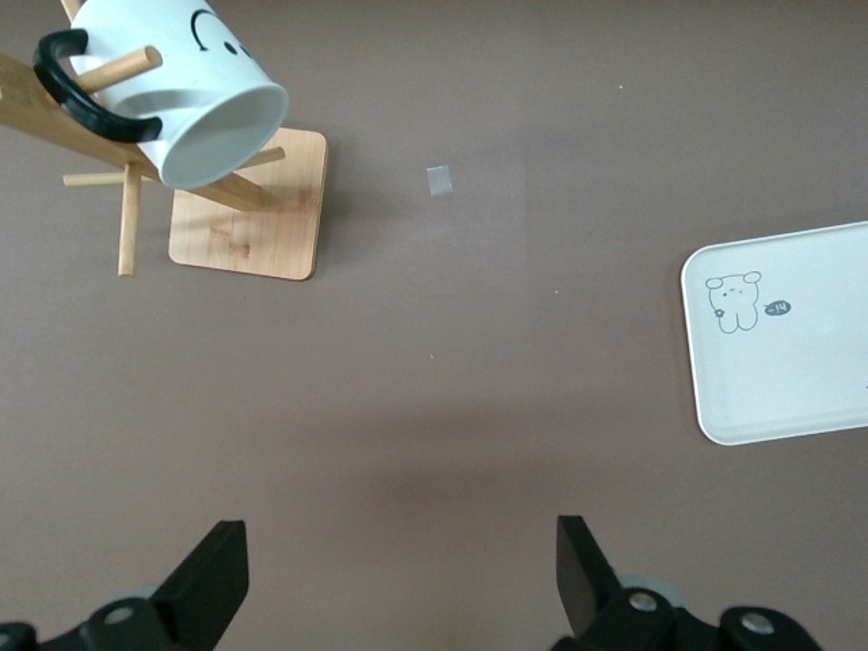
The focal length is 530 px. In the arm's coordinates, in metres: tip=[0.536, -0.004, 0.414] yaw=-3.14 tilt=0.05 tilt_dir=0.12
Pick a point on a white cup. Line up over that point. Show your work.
White cup: pixel (204, 111)
Spot straight below the gripper: (448, 352)
Gap right in the picture ≈ -0.111 m
Gap up in the picture ≈ 0.165 m
Picture right, in the arm's axes = (cos(yaw), sin(yaw)) = (cos(-3.14), sin(-3.14)) = (-1.000, -0.002)
Picture up, in the arm's axes = (-sin(yaw), cos(yaw)) = (0.002, -1.000)
Move = gap right × picture right + gap up × picture up = -0.111 × (-1.000, -0.002) + 0.165 × (0.002, -1.000) = (0.111, -0.165) m
Goal = tip + move = (0.536, -0.004) + (0.111, -0.165) = (0.647, -0.169) m
Length of the move = √(0.111² + (-0.165)²) = 0.199 m
Lined up before the move (within 0.02 m)? 0.199 ≥ 0.02, so no
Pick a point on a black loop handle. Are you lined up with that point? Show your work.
Black loop handle: pixel (56, 46)
Spot straight below the gripper: (448, 352)
Gap right in the picture ≈ -0.168 m
Gap up in the picture ≈ 0.189 m
Picture right, in the arm's axes = (cos(yaw), sin(yaw)) = (cos(-3.14), sin(-3.14)) = (-1.000, -0.002)
Picture up, in the arm's axes = (-sin(yaw), cos(yaw)) = (0.002, -1.000)
Move = gap right × picture right + gap up × picture up = -0.168 × (-1.000, -0.002) + 0.189 × (0.002, -1.000) = (0.168, -0.189) m
Goal = tip + move = (0.536, -0.004) + (0.168, -0.189) = (0.704, -0.193) m
Length of the move = √(0.168² + (-0.189)²) = 0.253 m
Lined up (within 0.02 m)? 0.253 ≥ 0.02, so no
